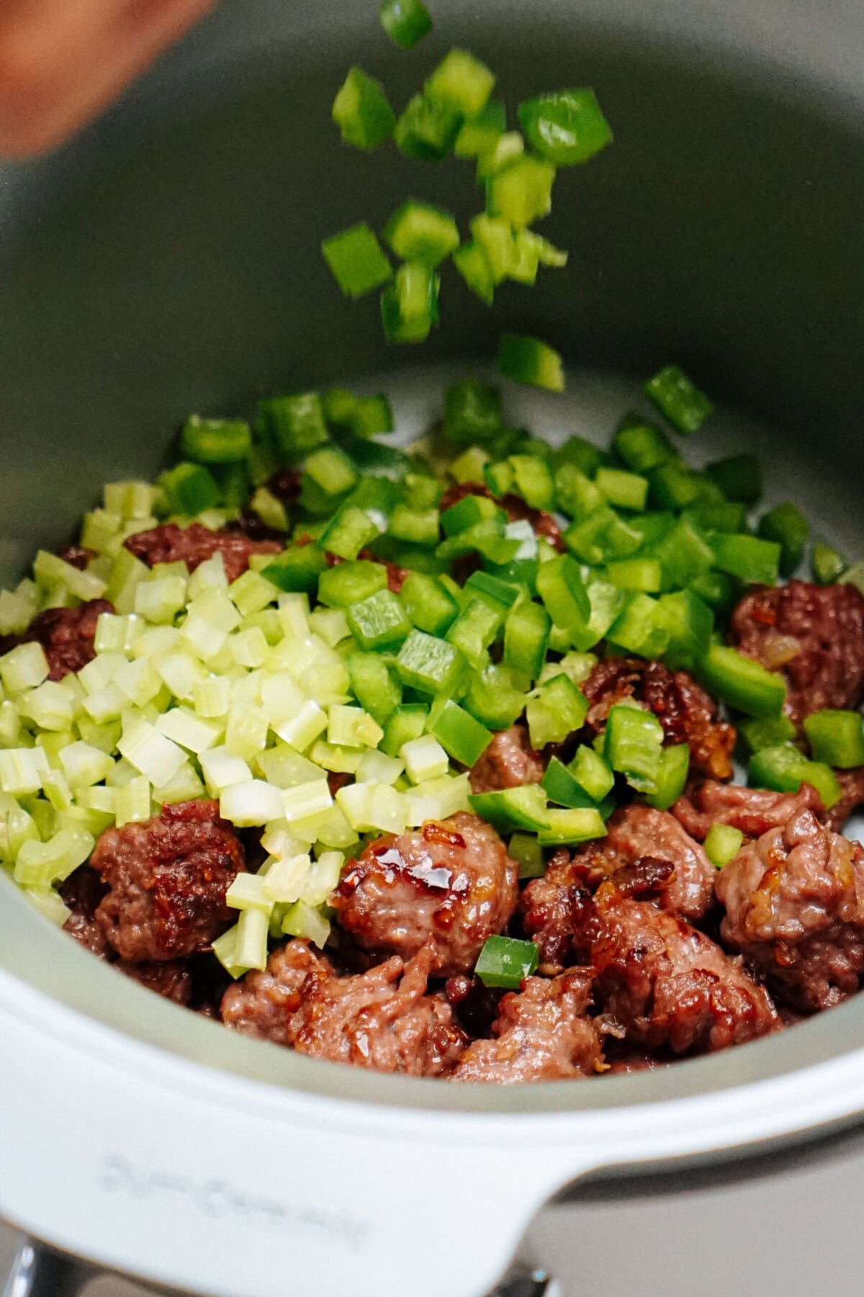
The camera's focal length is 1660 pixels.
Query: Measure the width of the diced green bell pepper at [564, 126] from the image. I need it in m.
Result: 0.015
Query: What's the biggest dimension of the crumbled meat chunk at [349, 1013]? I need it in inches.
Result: 1.7
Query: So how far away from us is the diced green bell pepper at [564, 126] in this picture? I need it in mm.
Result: 314
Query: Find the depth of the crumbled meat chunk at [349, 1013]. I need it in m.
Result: 0.290
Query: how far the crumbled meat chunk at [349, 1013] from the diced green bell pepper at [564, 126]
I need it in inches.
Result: 6.6
